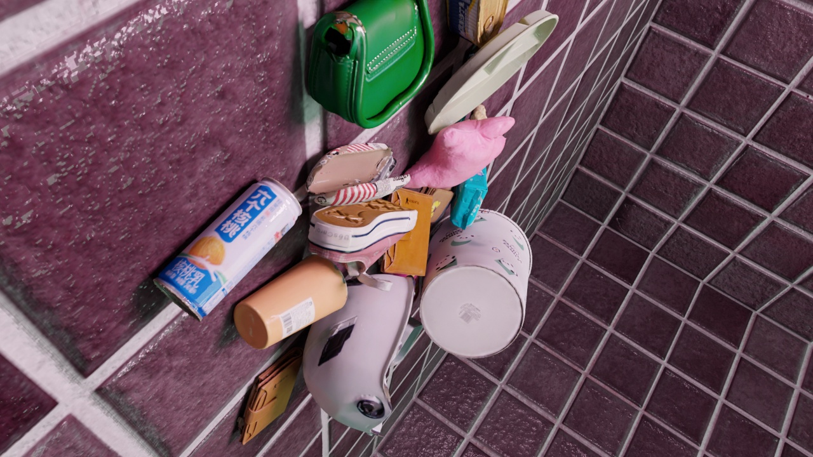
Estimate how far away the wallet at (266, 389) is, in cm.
88.3
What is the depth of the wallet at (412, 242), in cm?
89.5
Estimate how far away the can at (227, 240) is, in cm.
52.0
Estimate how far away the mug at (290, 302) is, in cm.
68.8
